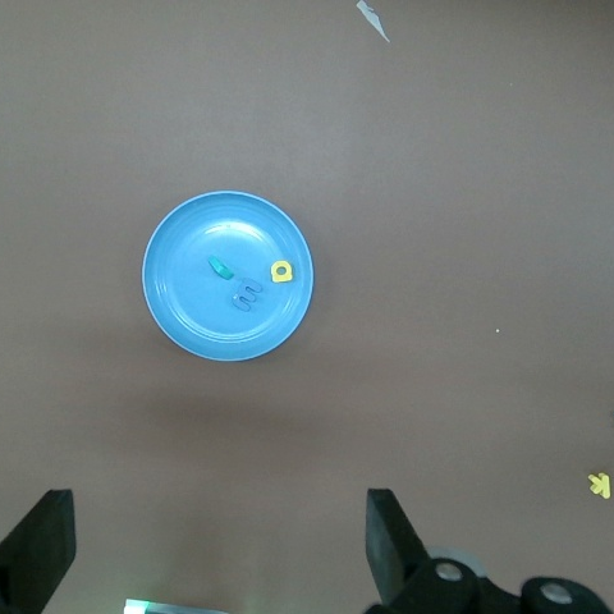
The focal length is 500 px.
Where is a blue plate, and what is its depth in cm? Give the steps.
Location: (221, 236)
Opposite edges: (142, 275), (312, 275)
Size in the image = 312 − 142 = 170 px
Actual size ≈ 19.8 cm
Distance from the camera = focal length × actual size / size in the image = 500 × 19.8 / 170 = 58.2 cm
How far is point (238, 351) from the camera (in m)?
0.59
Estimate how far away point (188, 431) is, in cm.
62.8
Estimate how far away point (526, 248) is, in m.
0.59
